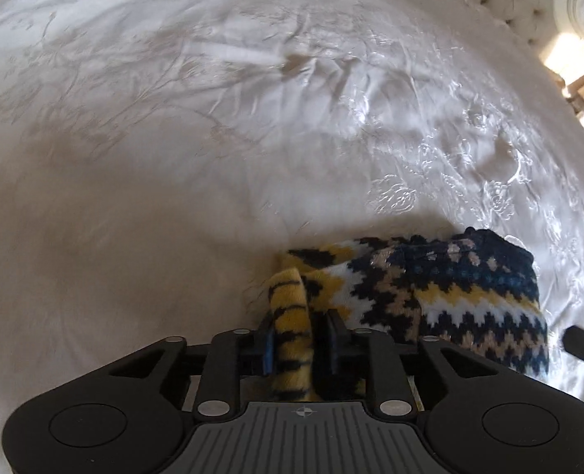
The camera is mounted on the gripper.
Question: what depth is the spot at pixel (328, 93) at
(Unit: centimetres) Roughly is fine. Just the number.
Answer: 25

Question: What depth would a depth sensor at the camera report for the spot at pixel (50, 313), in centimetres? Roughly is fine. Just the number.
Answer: 11

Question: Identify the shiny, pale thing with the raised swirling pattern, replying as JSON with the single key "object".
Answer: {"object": "embroidered bedspread"}

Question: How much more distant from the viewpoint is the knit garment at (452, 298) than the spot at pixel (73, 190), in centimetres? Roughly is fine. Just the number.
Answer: 3

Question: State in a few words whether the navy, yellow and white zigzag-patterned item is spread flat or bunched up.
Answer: bunched up

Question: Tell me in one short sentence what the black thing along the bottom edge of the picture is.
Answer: It is a black gripper with jointed jaws.

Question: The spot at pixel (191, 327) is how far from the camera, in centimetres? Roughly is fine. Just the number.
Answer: 13

